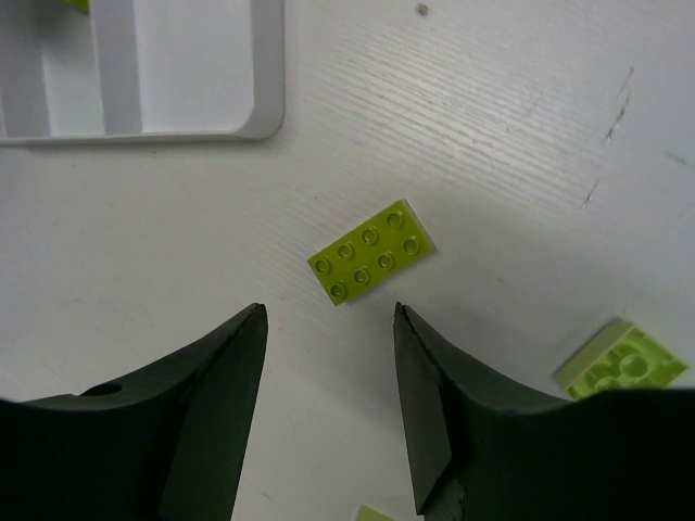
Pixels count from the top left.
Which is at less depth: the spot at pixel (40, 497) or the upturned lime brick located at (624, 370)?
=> The spot at pixel (40, 497).
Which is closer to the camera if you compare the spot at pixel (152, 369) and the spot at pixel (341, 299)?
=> The spot at pixel (152, 369).
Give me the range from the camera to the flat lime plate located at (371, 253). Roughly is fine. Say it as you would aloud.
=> Twenty-three centimetres.
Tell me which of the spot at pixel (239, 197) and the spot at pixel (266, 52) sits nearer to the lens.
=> The spot at pixel (266, 52).
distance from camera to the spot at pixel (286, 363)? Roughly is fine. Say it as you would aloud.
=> Twenty-eight centimetres.
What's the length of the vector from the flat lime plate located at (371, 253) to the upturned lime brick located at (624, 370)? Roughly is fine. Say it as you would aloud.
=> Fourteen centimetres.
